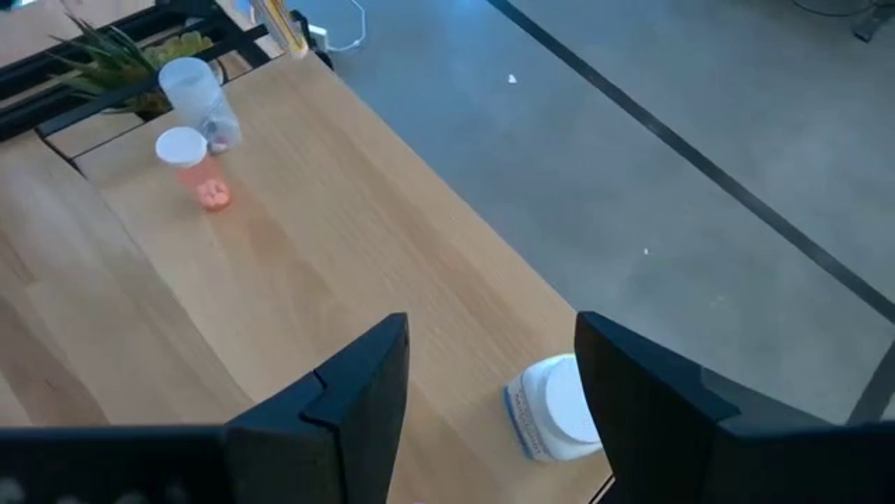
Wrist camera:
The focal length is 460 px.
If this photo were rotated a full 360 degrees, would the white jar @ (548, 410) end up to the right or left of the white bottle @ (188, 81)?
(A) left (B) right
B
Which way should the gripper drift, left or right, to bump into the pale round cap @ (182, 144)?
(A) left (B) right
A
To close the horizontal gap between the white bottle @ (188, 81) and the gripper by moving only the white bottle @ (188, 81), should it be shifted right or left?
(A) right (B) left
A
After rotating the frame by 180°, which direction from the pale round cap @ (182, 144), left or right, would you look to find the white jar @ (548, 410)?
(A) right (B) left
B
